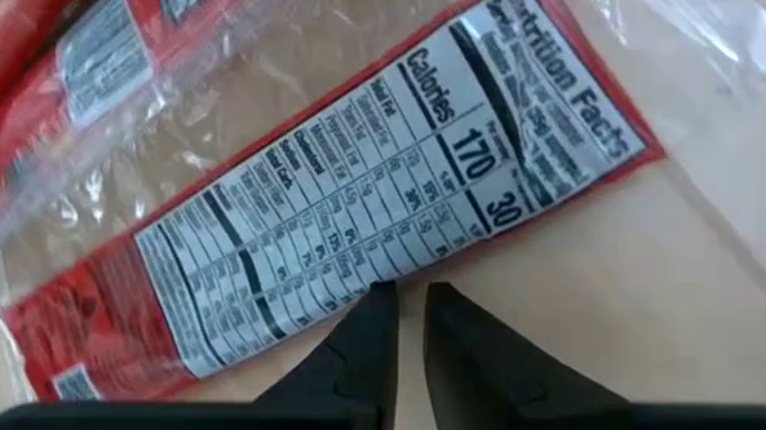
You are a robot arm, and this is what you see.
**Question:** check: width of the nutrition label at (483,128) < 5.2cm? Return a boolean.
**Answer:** true

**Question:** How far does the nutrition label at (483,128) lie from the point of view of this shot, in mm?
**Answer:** around 90mm

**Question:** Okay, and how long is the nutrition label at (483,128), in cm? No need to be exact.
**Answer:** around 10cm

